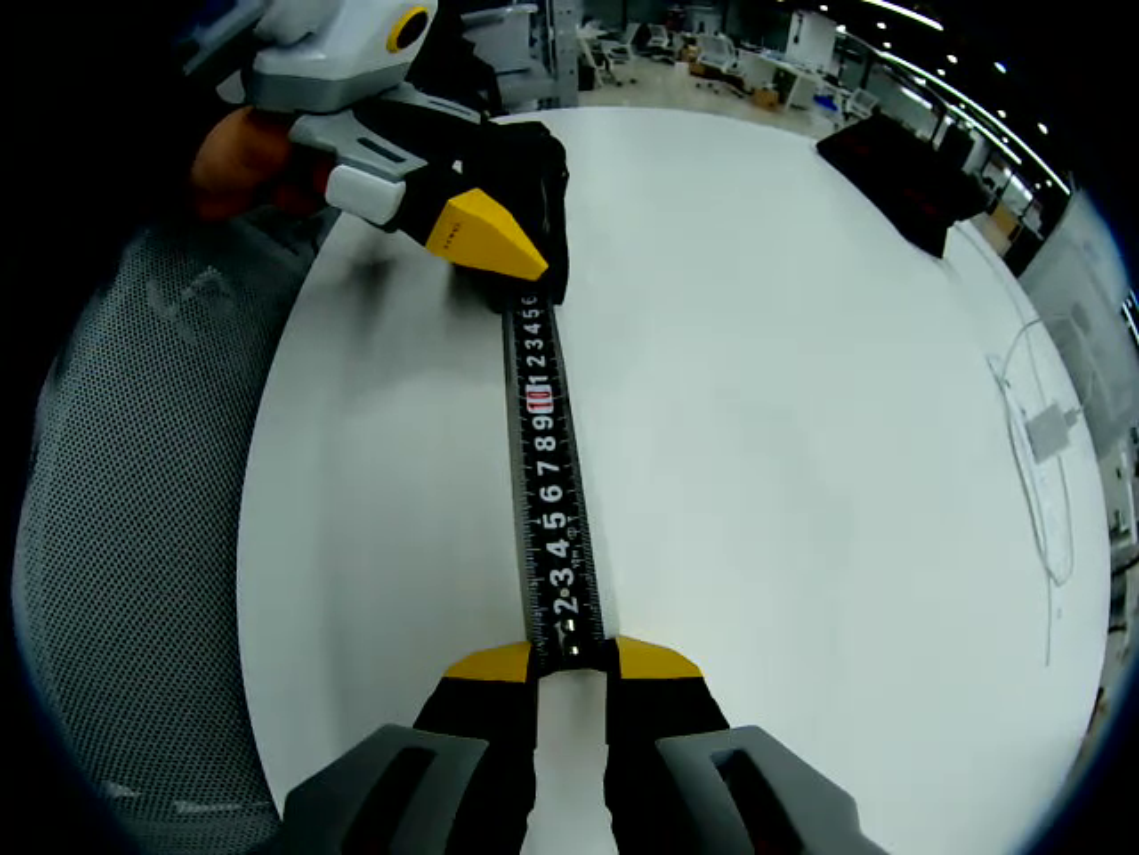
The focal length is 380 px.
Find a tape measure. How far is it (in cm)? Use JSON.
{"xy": [556, 551], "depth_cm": 11.7}
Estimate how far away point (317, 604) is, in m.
0.133
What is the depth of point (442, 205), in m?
0.118
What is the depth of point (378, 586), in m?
0.138
